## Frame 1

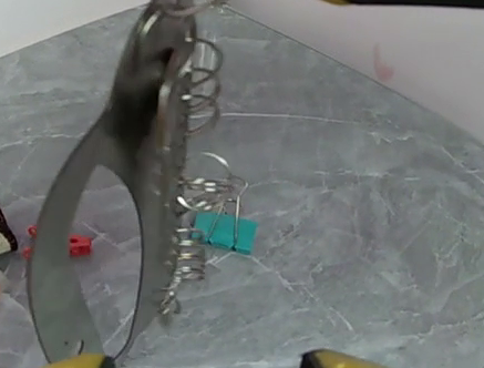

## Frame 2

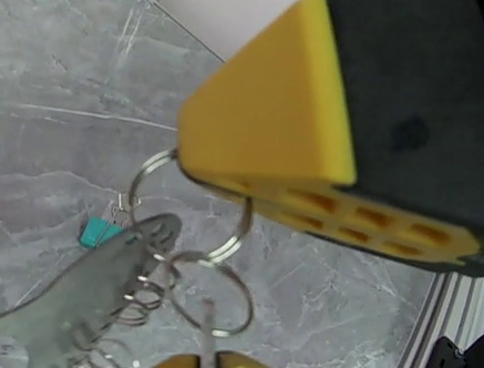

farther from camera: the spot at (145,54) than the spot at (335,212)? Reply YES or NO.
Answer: YES
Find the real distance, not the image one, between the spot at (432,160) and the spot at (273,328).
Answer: 390 mm or so.
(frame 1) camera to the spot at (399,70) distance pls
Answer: 692 mm, roughly.
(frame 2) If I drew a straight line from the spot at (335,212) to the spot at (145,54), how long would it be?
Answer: Straight line: 597 mm.
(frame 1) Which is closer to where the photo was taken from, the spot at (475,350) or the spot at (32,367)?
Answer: That would be the spot at (32,367).
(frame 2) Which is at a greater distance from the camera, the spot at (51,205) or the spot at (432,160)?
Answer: The spot at (51,205), by depth.
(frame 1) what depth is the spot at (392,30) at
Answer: I'd estimate 661 mm.
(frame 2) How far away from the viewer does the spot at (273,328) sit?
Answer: 432 mm, roughly.
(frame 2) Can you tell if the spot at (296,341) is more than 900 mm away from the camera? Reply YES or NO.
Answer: NO
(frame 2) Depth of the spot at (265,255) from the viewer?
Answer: 488 mm or so.
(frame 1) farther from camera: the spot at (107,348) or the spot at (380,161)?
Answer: Farther: the spot at (380,161)
